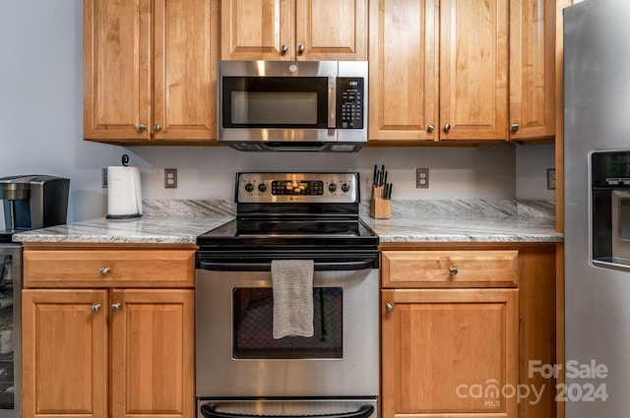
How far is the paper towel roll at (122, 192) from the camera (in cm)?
196.1
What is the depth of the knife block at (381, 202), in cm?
203.1
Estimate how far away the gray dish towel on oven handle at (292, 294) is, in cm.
140.5
